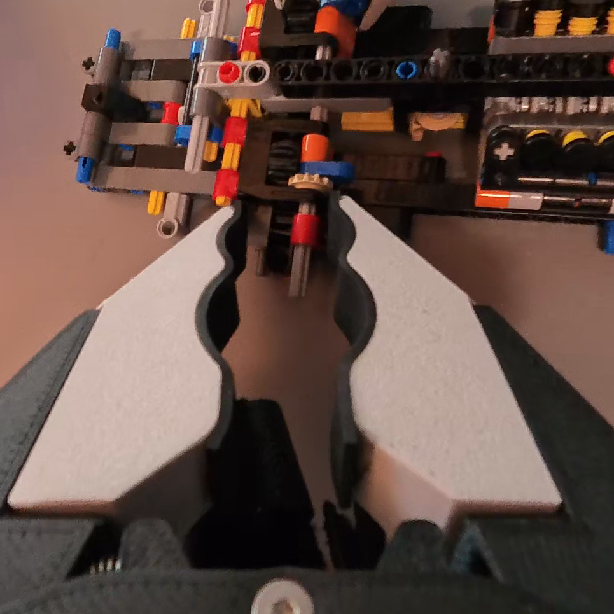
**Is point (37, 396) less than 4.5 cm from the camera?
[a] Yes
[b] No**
[b]

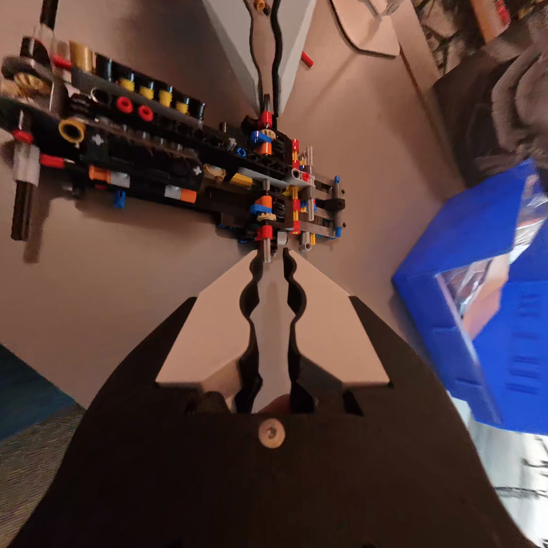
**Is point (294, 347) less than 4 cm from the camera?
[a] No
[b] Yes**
[a]

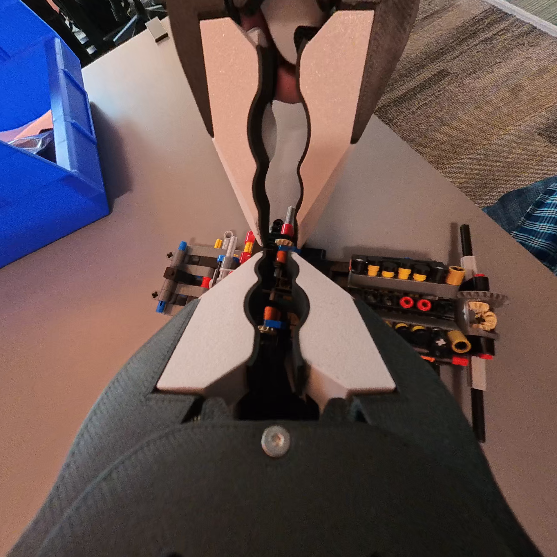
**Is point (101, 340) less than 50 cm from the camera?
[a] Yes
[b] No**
[a]

